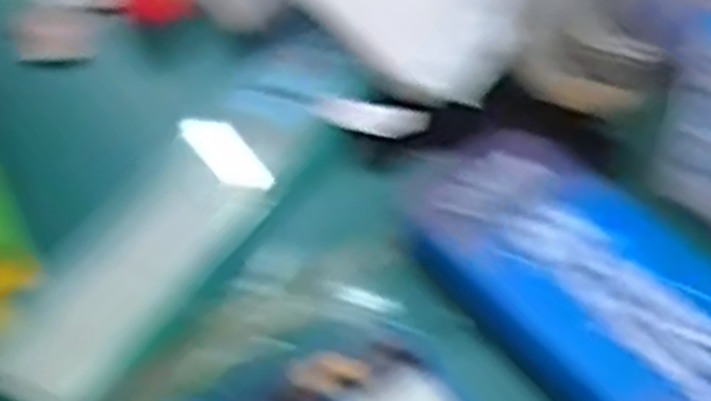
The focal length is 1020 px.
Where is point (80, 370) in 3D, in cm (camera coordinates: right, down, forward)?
(-12.5, 7.8, 46.1)

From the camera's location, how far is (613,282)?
460 millimetres

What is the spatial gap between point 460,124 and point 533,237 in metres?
0.11

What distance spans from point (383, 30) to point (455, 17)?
0.04m

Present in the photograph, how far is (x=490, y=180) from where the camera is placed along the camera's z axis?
51.4 cm

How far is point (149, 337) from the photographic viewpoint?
1.555ft

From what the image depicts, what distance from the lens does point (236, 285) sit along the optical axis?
1.638 ft

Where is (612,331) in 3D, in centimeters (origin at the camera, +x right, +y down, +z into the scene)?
(11.0, 5.6, 44.4)

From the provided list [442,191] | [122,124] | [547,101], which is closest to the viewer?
[442,191]

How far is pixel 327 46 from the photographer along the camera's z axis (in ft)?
2.01

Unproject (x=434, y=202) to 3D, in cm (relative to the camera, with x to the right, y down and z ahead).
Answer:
(3.9, 0.1, 50.9)

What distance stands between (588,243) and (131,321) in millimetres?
216

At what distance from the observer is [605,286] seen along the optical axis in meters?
0.46

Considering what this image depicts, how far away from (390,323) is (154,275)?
0.12 metres

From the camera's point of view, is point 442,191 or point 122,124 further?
point 122,124

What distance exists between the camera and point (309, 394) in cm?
44.8

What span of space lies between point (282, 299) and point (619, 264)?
160 mm

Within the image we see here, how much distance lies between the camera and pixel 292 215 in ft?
1.73

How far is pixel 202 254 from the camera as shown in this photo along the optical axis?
50.3cm

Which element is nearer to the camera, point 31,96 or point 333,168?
point 333,168

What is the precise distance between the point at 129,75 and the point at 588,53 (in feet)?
0.95

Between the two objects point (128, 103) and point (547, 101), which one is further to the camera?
point (128, 103)

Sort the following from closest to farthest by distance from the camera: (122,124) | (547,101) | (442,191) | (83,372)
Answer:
(83,372)
(442,191)
(547,101)
(122,124)
